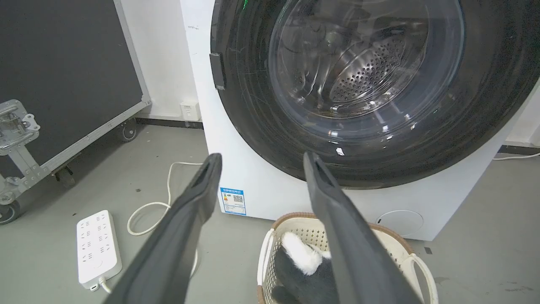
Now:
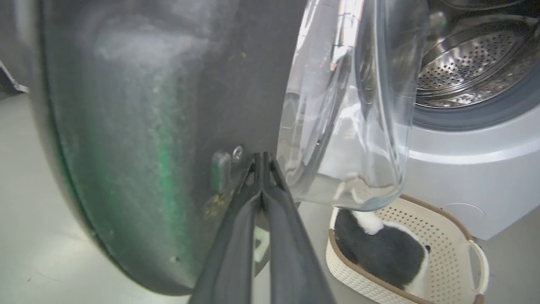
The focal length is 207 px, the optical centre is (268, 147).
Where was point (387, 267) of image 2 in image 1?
out of view
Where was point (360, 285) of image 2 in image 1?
out of view
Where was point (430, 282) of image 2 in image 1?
out of view
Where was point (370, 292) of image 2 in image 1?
out of view
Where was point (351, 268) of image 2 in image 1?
out of view
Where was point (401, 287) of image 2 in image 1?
out of view
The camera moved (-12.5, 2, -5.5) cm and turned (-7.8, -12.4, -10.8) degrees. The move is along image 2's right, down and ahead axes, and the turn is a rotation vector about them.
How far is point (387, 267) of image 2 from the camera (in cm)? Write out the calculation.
Same point in image 1: out of view, so can't triangulate
Estimated depth ≈ 44.5 cm
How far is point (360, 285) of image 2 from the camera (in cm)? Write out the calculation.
Same point in image 1: out of view, so can't triangulate
Estimated depth ≈ 44.5 cm
